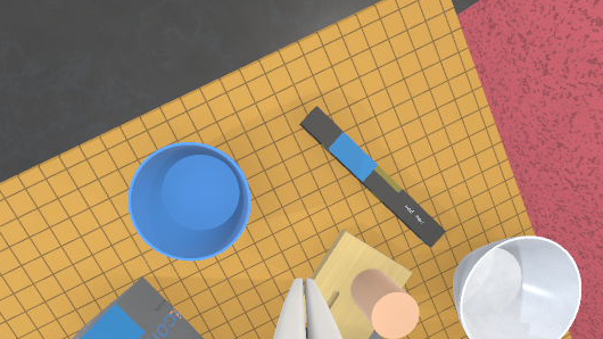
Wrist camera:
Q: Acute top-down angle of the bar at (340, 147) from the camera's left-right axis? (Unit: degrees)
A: 43
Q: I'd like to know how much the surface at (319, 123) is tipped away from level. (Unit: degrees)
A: 0
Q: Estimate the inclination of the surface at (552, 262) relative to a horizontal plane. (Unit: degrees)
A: 64
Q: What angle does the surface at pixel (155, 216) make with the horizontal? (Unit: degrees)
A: 80
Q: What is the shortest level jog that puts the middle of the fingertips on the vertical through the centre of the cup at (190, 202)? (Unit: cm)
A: 5.9
